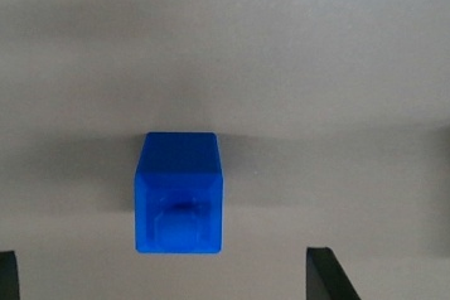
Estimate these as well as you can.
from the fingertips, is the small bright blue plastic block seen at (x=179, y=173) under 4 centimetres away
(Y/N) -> N.
